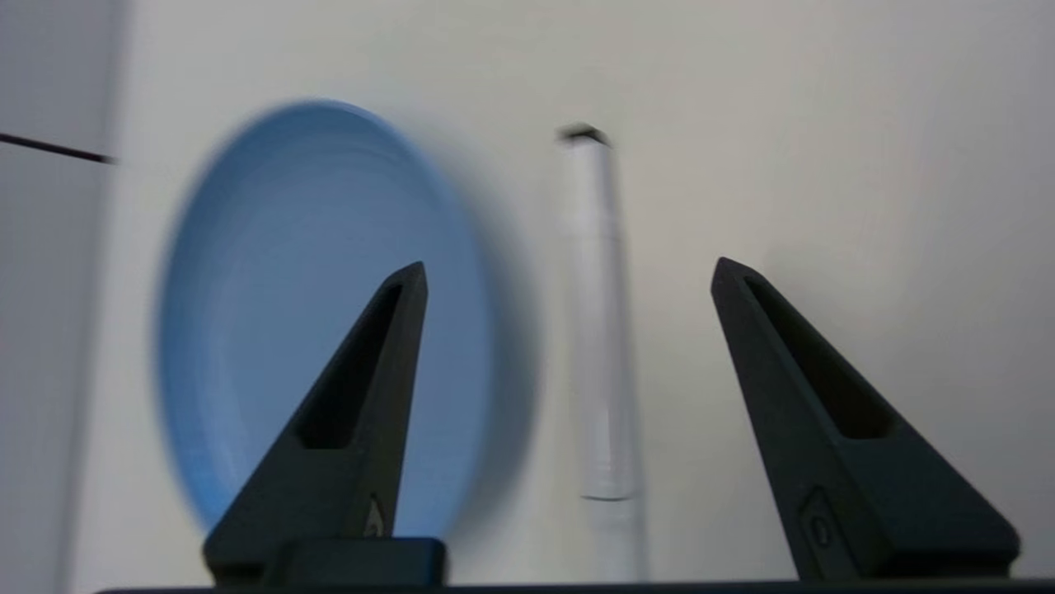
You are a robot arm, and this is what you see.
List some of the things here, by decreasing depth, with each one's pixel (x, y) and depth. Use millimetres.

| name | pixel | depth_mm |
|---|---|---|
| blue plate | [277, 252] | 261 |
| white marker | [603, 377] | 184 |

